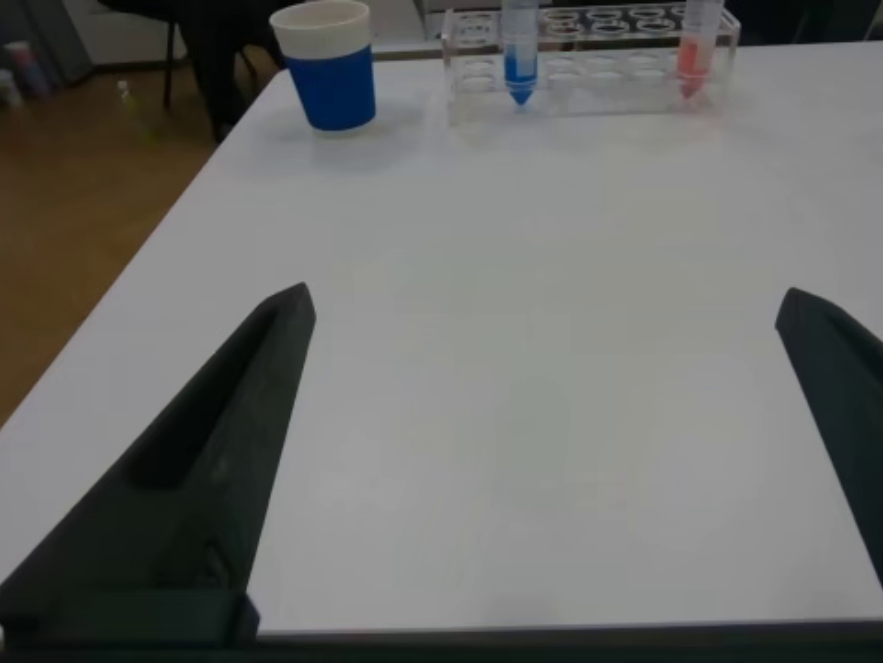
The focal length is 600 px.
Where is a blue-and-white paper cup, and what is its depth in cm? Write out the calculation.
Pixel: (328, 91)
Opposite edges: (290, 68), (371, 62)
Size in pixels = √((371 - 290)² + (68 - 62)²) = 81 px
True size ≈ 6.2 cm
Depth = focal length × true size / size in pixels = 600 × 6.2 / 81 = 45.9 cm
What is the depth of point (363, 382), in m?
0.298
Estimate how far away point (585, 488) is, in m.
0.248
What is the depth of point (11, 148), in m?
2.224
